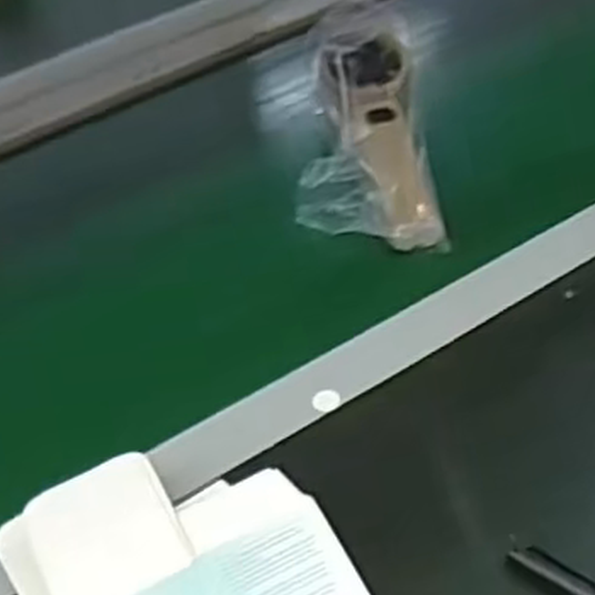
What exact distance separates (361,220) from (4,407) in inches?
12.47

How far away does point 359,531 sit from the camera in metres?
0.464

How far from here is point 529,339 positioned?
1.726 feet

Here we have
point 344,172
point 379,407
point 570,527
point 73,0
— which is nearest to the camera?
point 570,527

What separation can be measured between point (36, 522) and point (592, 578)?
25.7 cm

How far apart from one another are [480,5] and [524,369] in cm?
43.6

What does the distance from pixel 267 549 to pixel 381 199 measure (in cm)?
26.1

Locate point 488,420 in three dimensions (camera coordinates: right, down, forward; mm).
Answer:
(99, 64, 493)

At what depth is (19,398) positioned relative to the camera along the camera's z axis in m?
0.757

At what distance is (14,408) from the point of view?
0.752 meters

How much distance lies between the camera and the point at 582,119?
82.0cm

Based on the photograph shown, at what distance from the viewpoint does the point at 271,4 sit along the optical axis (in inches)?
33.31

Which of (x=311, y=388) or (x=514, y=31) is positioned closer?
(x=311, y=388)

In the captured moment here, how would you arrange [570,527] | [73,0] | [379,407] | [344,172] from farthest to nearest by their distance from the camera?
[73,0] > [344,172] > [379,407] > [570,527]

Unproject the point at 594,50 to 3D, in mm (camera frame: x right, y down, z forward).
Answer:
(246, -203, 812)

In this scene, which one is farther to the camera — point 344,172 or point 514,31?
point 514,31

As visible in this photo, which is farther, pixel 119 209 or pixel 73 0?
pixel 73 0

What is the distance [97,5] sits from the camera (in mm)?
1003

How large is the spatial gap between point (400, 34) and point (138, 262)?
0.291 m

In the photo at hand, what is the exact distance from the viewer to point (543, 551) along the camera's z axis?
44.2cm

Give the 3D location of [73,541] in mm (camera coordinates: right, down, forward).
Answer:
(-99, 109, 434)

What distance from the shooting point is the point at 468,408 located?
1.630ft

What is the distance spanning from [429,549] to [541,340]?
0.144m
